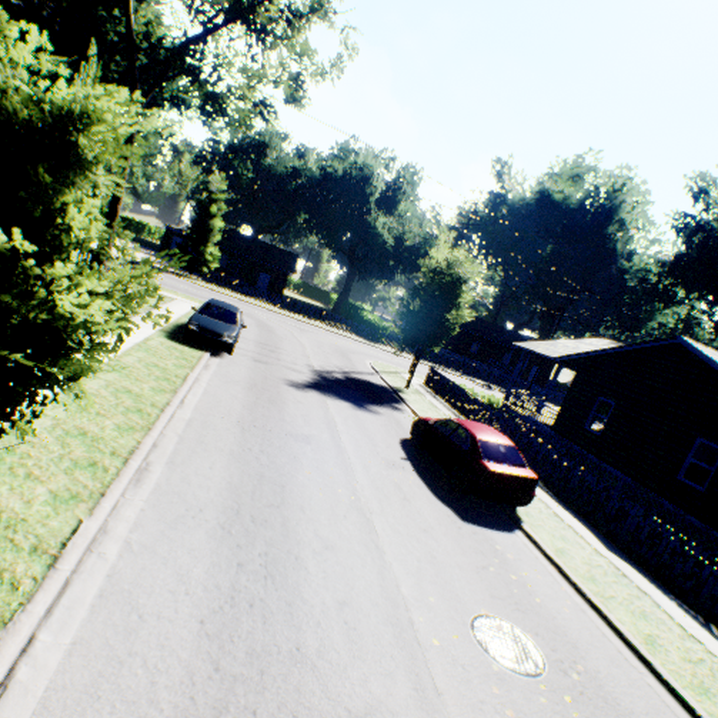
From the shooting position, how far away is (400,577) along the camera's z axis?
730cm

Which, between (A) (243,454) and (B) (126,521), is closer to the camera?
(B) (126,521)

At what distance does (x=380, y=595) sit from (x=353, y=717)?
2.13 metres

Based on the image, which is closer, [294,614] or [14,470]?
[294,614]

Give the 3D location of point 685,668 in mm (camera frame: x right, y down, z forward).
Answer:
(5545, 5267, 7505)

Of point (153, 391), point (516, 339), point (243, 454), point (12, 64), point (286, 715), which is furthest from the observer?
point (516, 339)

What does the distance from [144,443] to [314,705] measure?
18.3 ft

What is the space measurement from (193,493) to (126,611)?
2.76m

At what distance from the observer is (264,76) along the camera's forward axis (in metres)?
21.6

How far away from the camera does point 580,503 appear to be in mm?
14293

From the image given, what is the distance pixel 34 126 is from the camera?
3.27 meters

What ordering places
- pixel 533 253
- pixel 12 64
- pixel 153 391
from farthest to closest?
1. pixel 533 253
2. pixel 153 391
3. pixel 12 64

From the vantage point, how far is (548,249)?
77.5m

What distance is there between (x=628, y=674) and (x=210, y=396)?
10774mm

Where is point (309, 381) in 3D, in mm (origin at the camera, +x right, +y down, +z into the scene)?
(-2015, 968, 18478)

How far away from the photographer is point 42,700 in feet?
12.2

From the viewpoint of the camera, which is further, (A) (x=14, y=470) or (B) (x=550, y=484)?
(B) (x=550, y=484)

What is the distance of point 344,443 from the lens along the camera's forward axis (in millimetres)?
12742

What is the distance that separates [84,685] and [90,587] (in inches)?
48.8

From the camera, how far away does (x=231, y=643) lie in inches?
194

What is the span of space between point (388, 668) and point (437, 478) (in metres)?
7.58

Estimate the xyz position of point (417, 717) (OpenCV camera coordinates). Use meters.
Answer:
(0.64, 3.91, 4.82)

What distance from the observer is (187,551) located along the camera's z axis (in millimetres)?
6111
